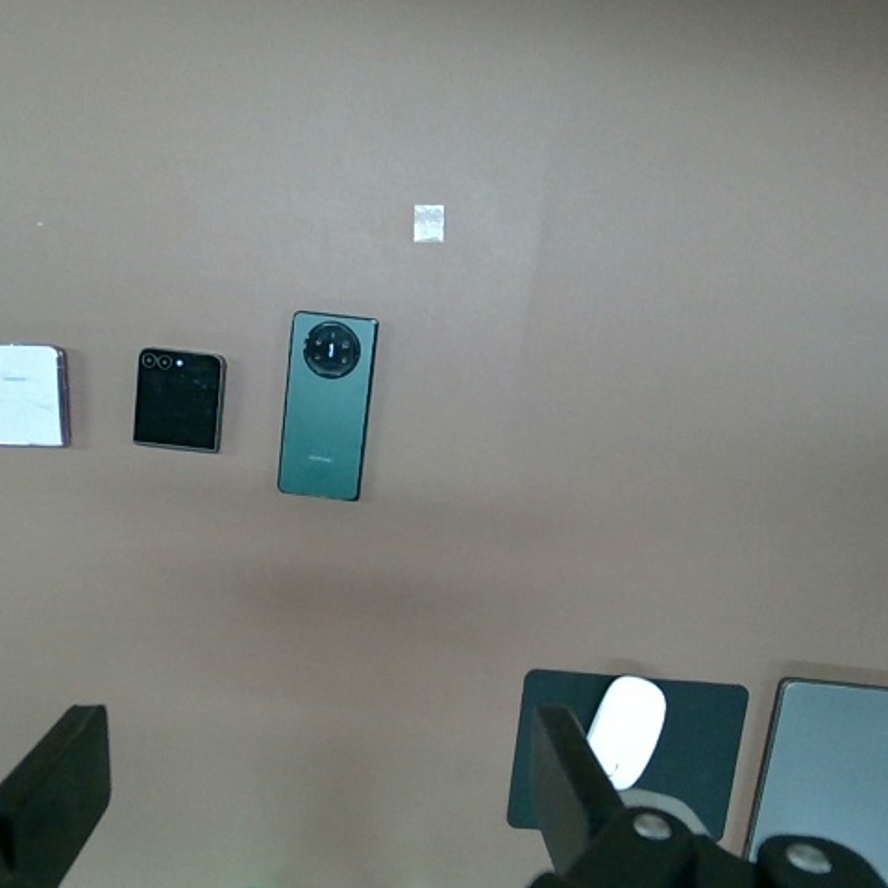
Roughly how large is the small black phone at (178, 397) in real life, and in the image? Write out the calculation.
Actual span ≈ 8.3 cm
Opposite edges: (175, 447), (182, 351)
Span in the image = √((182 − 175)² + (447 − 351)²) = 96 px
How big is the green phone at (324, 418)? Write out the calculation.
Actual span ≈ 15.5 cm
Opposite edges: (316, 495), (336, 314)
Span in the image = √((336 − 316)² + (495 − 314)²) = 182 px
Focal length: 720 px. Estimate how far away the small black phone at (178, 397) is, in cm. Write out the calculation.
Distance = focal length × actual span / span in the image = 720 × 8.3 / 96 = 62.3 cm
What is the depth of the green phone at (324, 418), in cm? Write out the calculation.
Distance = focal length × actual span / span in the image = 720 × 15.5 / 182 = 61.3 cm
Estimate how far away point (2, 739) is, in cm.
67.7
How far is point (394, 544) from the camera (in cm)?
63.7
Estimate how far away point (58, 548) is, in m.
0.643
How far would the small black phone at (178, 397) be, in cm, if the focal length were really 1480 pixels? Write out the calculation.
Distance = focal length × actual span / span in the image = 1480 × 8.3 / 96 = 128.0 cm
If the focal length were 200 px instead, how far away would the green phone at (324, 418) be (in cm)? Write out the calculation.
Distance = focal length × actual span / span in the image = 200 × 15.5 / 182 = 17.0 cm
